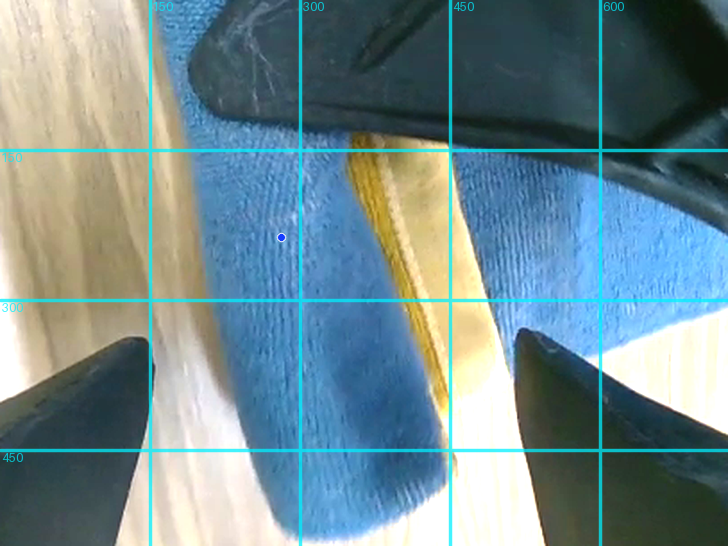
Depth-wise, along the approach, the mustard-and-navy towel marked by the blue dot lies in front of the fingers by 1.1 cm.
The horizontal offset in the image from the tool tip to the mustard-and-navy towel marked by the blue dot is 0.9 cm to the left.
